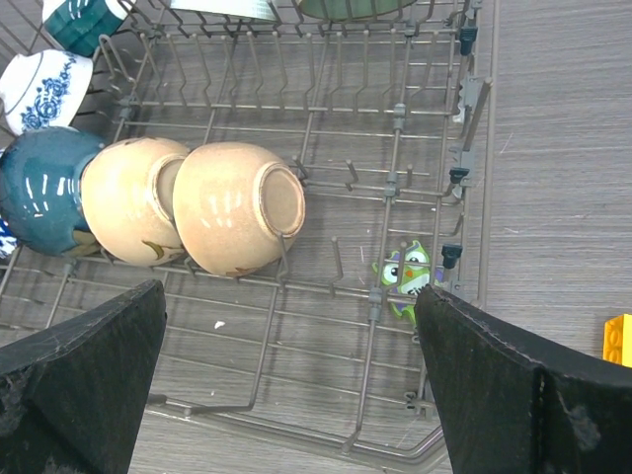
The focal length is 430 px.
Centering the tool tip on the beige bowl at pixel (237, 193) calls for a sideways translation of 4.1 cm to the left.
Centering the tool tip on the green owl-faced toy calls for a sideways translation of 11.0 cm to the right.
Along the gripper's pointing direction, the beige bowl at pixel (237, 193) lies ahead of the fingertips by 14.6 cm.
